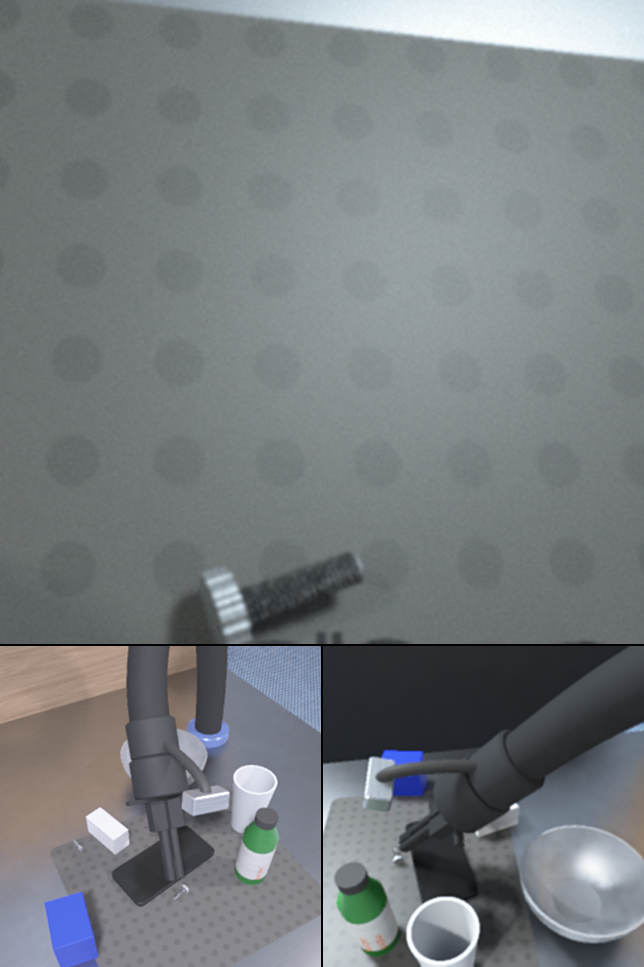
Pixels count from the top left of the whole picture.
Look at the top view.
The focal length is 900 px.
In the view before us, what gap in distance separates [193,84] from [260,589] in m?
0.103

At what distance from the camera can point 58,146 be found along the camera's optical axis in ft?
0.574

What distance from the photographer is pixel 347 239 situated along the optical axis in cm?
18.4

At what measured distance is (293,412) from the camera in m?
0.168

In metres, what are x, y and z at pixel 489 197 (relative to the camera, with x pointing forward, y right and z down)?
(0.196, 0.035, -0.026)

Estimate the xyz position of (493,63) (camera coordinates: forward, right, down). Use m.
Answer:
(0.210, 0.039, -0.059)

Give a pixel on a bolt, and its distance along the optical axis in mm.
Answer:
[269,598], 146 mm

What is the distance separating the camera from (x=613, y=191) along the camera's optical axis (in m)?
0.205

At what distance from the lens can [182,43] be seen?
0.191 m

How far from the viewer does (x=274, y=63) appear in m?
0.195

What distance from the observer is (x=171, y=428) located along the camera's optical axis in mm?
161

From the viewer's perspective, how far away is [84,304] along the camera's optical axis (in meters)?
0.165
